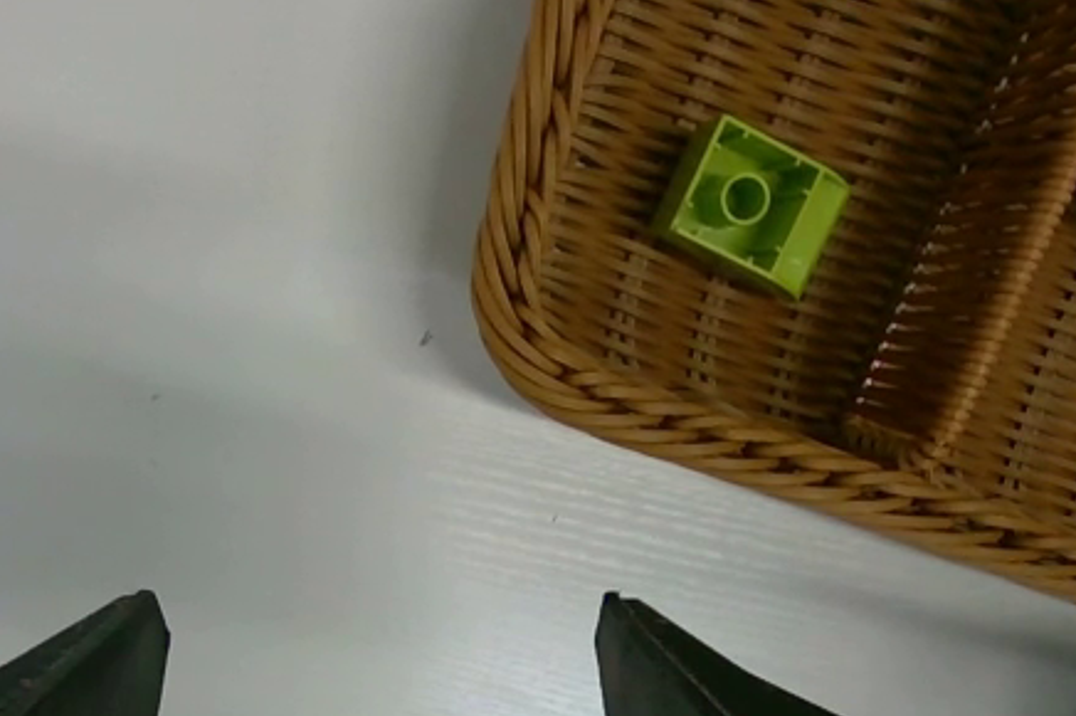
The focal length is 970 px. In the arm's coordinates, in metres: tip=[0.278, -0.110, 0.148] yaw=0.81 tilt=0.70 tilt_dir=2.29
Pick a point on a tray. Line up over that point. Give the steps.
Tray: at (980, 378)
Where the gripper would land: (358, 476)
Error right in the picture: about 0.149 m
Error up in the picture: about 0.031 m
Picture right, in the arm's axes = (cos(yaw), sin(yaw)) = (cos(0.81), sin(0.81)) = (0.689, 0.724)
Picture up, in the arm's axes = (-sin(yaw), cos(yaw)) = (-0.724, 0.689)
Move = error right * picture right + error up * picture up = 0.149 * (0.689, 0.724) + 0.031 * (-0.724, 0.689) = (0.080, 0.129) m
New position = tip + move = (0.278, -0.110) + (0.080, 0.129) = (0.358, 0.019) m
Length of the move = sqrt(0.080^2 + 0.129^2) = 0.152 m
Lined up before moving (within 0.02 m)? 0.152 >= 0.02, so no
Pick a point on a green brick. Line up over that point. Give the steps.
Green brick: at (749, 201)
Where the gripper would land: (358, 476)
Error right in the picture: about 0.104 m
Error up in the picture: about 0.077 m
Picture right, in the arm's axes = (cos(yaw), sin(yaw)) = (cos(0.81), sin(0.81)) = (0.689, 0.724)
Picture up, in the arm's axes = (-sin(yaw), cos(yaw)) = (-0.724, 0.689)
Move = error right * picture right + error up * picture up = 0.104 * (0.689, 0.724) + 0.077 * (-0.724, 0.689) = (0.016, 0.128) m
New position = tip + move = (0.278, -0.110) + (0.016, 0.128) = (0.294, 0.018) m
Length of the move = sqrt(0.016^2 + 0.128^2) = 0.129 m
Lined up before moving (within 0.02 m)? 0.129 >= 0.02, so no
